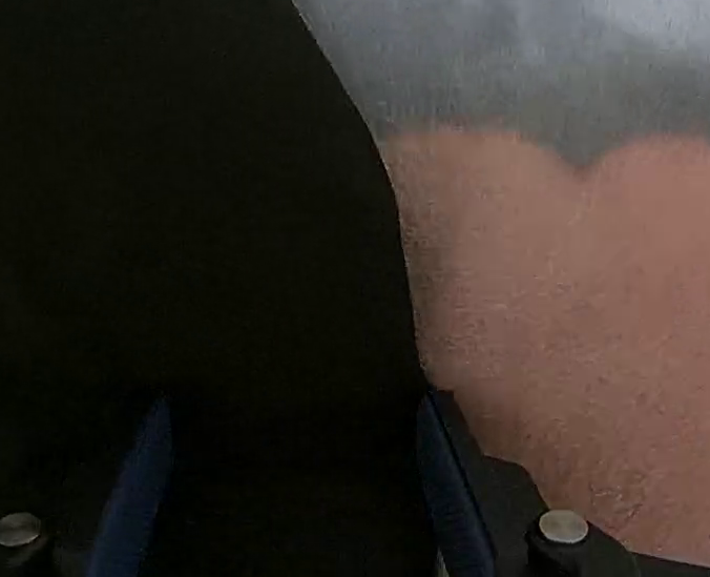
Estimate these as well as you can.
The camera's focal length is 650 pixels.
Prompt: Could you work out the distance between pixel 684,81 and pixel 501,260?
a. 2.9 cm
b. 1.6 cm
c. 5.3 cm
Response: c. 5.3 cm

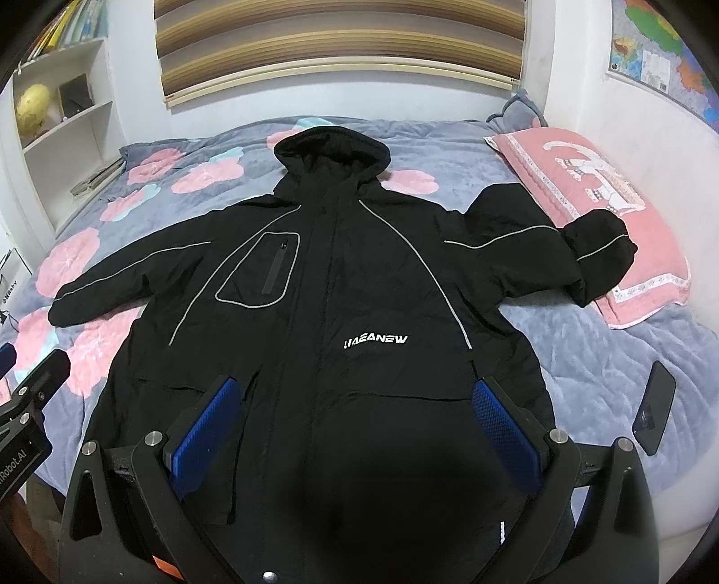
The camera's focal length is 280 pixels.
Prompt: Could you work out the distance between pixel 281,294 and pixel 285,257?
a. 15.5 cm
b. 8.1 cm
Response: b. 8.1 cm

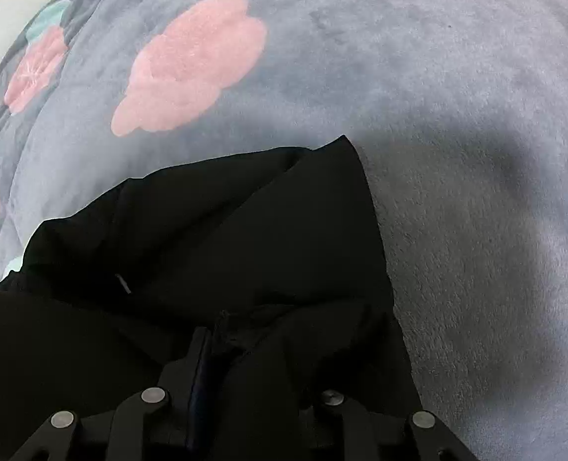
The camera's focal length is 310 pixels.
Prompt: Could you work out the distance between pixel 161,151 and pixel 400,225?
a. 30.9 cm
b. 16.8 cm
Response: b. 16.8 cm

